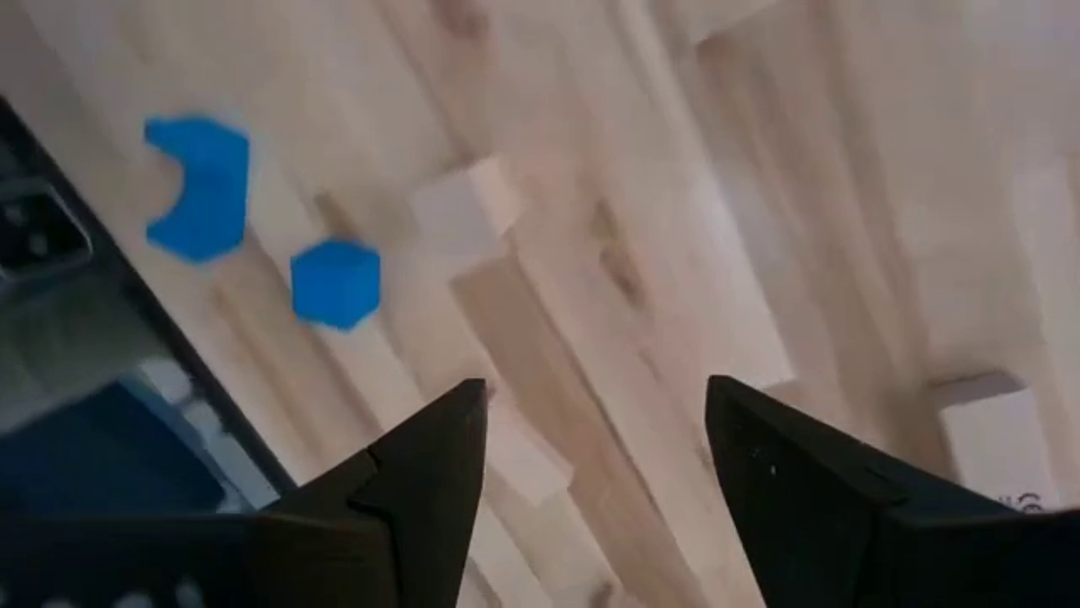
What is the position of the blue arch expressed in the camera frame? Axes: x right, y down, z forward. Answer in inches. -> [-6.7, -2.2, 10.4]
